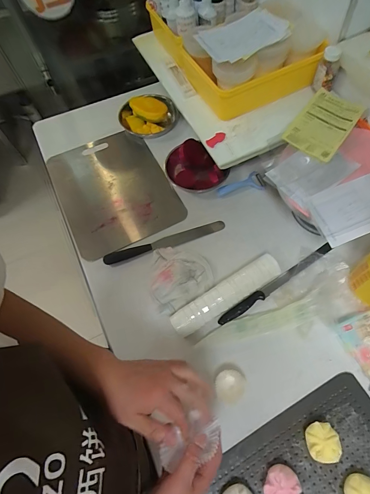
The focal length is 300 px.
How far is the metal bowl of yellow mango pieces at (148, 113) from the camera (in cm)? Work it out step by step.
Edges: (118, 116), (179, 116)
True size ≈ 20.3 cm
Size in the image = 179 − 118 = 61 px
Depth = focal length × true size / size in the image = 300 × 20.3 / 61 = 99.8 cm
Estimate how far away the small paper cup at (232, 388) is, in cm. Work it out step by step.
Edges: (230, 368), (230, 403)
True size ≈ 7.1 cm
Size in the image = 403 − 368 = 35 px
Depth = focal length × true size / size in the image = 300 × 7.1 / 35 = 60.9 cm
